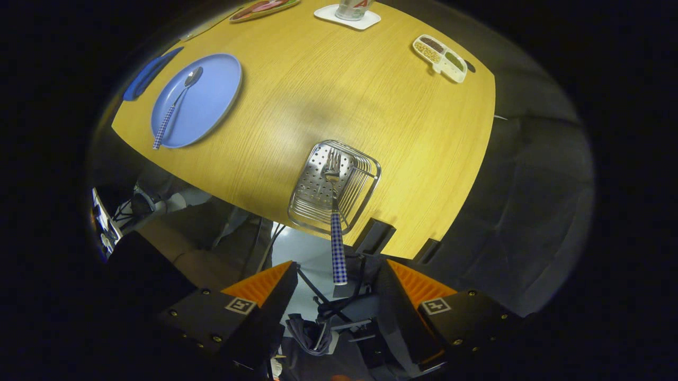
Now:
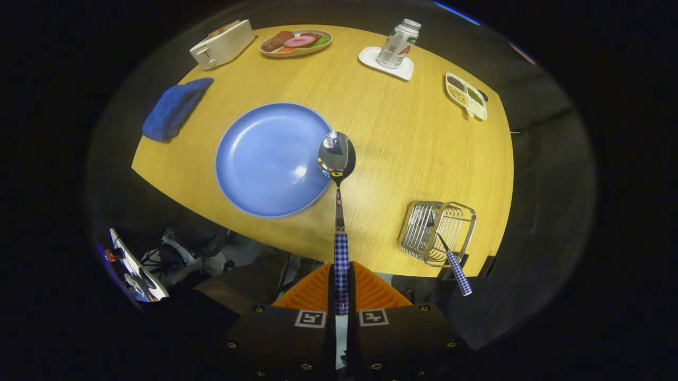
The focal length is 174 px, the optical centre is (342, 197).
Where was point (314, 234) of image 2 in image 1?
[209, 170]
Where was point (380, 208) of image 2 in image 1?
[277, 148]
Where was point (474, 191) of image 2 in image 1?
[416, 151]
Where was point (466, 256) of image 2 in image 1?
[389, 228]
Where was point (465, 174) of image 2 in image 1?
[407, 128]
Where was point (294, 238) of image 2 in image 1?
[198, 175]
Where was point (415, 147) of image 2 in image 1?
[339, 86]
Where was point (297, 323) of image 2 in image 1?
on the gripper
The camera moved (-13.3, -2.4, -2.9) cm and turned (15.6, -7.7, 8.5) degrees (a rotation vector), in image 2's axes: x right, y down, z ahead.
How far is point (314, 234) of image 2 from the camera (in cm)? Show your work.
Match in image 1: (209, 170)
Lens distortion: too large to triangulate
Depth ≈ 27.9 cm
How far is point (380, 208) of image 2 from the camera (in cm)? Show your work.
Match in image 1: (277, 148)
Lens distortion: too large to triangulate
Depth ≈ 28.7 cm
